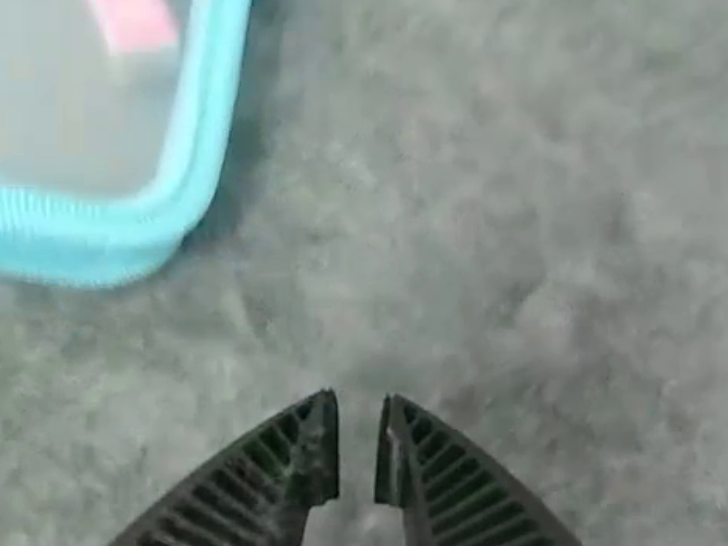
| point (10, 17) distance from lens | 18 cm |
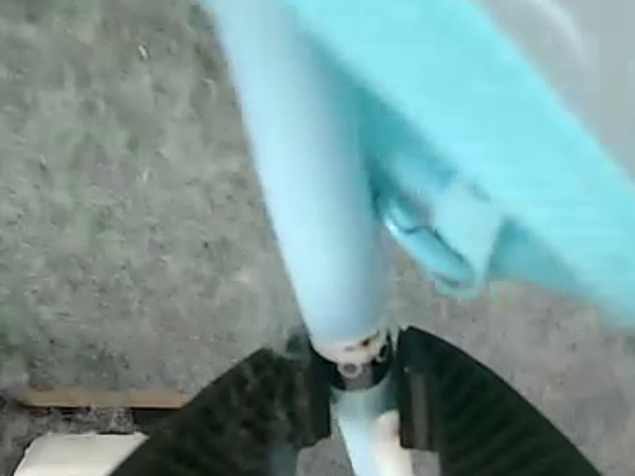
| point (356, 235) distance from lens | 10 cm |
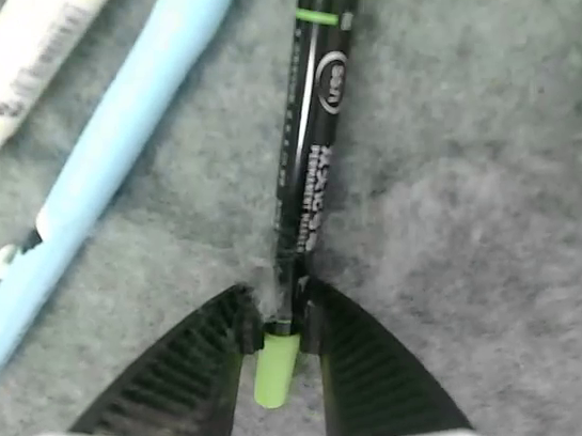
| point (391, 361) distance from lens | 10 cm |
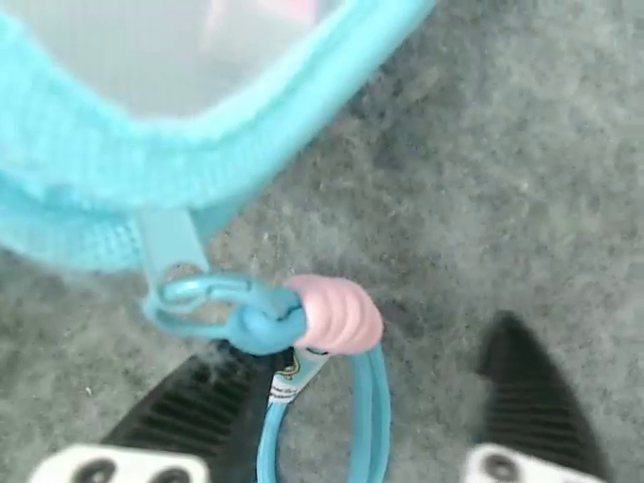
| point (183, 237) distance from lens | 8 cm |
